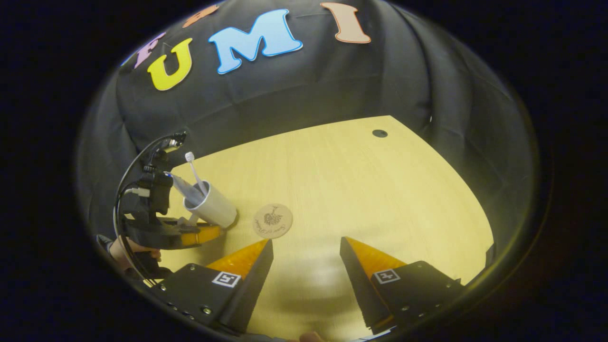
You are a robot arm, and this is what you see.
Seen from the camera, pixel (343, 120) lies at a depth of 24.5 in.
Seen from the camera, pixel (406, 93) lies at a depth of 18.2 in.
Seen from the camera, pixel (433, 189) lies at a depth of 10.7 in.
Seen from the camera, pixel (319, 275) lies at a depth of 8.2 in.
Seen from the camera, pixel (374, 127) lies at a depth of 20.5 in.
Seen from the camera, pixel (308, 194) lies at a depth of 13.8 in.
